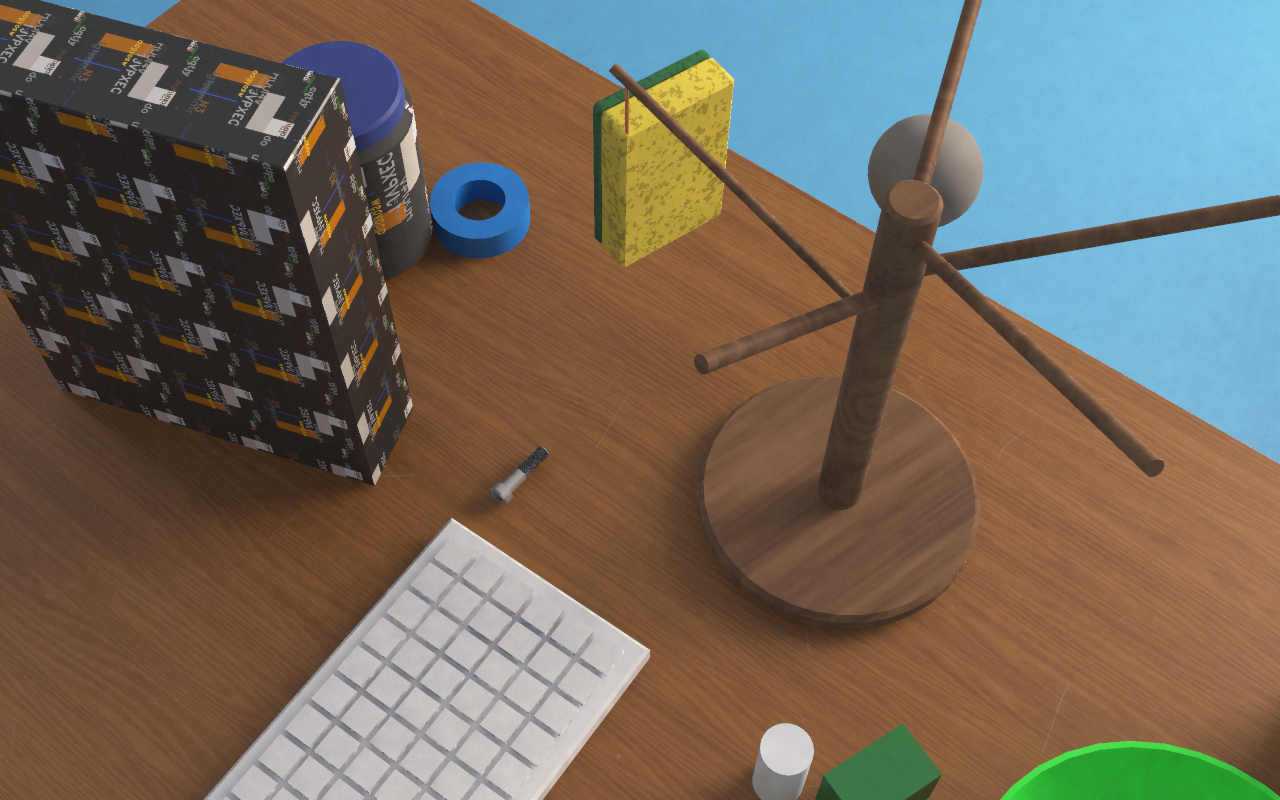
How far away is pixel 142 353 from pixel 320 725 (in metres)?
0.216

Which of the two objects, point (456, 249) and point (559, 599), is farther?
point (456, 249)

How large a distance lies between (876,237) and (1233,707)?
332 mm

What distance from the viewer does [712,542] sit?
79.2 centimetres

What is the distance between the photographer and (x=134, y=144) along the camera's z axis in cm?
61.8

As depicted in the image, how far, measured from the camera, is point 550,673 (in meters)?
0.745

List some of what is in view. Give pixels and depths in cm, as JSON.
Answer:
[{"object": "ball", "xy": [949, 170], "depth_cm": 76.9}]

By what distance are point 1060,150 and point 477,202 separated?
1.085 meters

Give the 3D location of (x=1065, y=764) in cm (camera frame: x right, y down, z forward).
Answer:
(20.0, 17.1, 69.9)

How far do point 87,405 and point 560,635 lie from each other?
310mm

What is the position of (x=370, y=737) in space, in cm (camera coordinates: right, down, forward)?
(-13.2, 16.5, 73.0)

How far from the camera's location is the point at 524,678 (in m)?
0.744

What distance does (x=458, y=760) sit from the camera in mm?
724

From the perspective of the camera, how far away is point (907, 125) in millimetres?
781

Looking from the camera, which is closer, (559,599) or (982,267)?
(559,599)

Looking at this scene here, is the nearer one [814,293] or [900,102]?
[814,293]

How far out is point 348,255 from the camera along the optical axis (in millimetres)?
689

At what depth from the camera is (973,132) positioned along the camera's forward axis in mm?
1821
